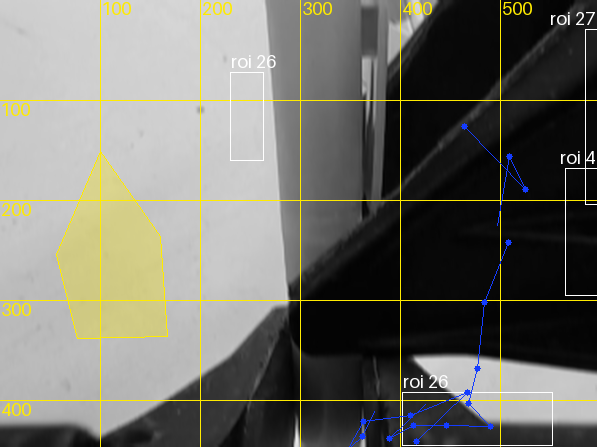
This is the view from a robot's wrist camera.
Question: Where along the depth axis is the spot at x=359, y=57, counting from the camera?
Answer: About 0.094 m.

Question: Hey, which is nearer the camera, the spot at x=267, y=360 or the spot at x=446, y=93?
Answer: The spot at x=267, y=360.

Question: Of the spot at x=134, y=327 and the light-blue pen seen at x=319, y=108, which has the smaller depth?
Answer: The light-blue pen seen at x=319, y=108.

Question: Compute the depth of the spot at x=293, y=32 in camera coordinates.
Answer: About 0.090 m.

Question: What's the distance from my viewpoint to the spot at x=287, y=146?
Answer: About 0.099 m.

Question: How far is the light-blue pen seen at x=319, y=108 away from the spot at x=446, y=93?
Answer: About 0.045 m.

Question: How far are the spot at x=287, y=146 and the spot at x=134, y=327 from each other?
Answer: About 0.318 m.

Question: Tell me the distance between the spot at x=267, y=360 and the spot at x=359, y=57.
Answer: About 0.052 m.

